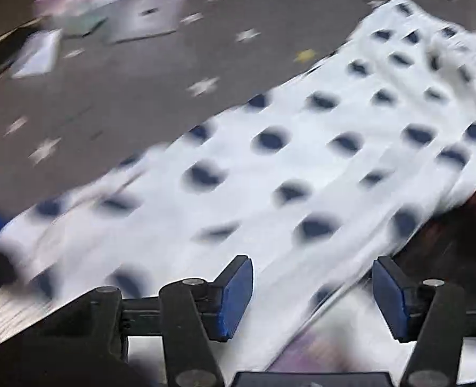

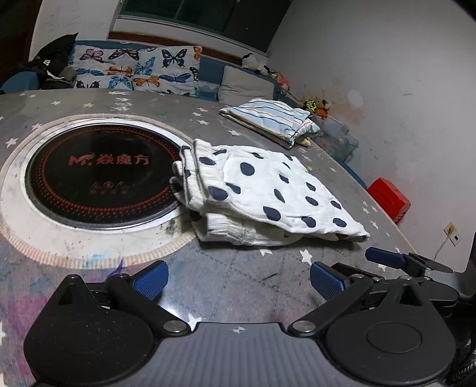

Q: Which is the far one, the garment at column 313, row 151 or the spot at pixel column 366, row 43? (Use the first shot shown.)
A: the spot at pixel column 366, row 43
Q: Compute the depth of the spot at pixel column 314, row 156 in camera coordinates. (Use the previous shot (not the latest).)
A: around 27.3 centimetres
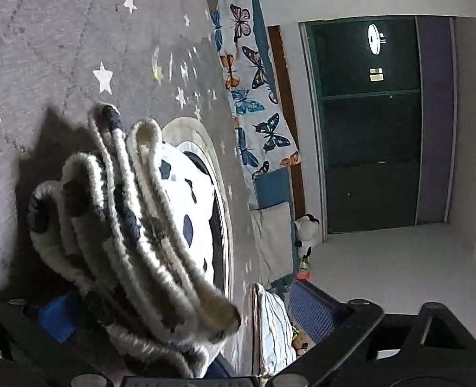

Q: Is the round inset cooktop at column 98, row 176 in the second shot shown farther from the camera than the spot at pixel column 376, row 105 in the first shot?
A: no
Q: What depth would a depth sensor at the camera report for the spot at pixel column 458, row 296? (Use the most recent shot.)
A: around 230.8 centimetres
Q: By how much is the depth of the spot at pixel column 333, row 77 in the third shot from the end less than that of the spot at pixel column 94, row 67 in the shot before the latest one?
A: 79.9 centimetres
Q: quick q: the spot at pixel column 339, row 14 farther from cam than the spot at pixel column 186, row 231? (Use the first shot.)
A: yes
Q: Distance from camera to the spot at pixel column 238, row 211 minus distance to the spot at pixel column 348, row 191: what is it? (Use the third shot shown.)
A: around -257.2 centimetres
